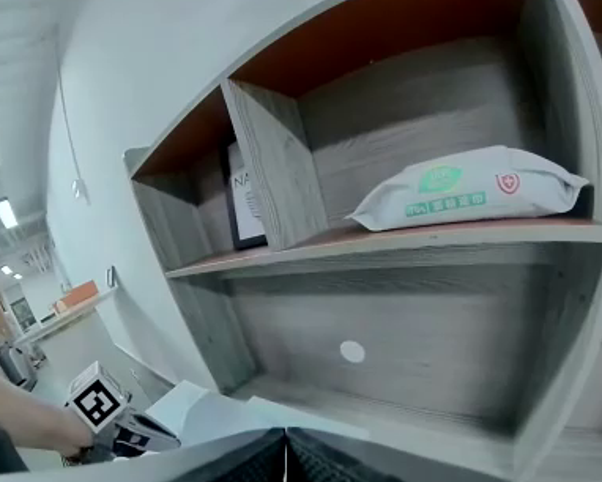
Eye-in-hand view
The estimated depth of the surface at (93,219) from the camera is 1.102 m.
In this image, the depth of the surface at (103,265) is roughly 1.244 m.
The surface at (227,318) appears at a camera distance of 0.554 m.
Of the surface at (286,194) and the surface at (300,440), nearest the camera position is the surface at (300,440).
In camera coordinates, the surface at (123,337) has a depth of 1.616 m.
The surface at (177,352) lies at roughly 0.935 m from the camera.
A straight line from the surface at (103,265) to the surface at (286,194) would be 1.558 m long.
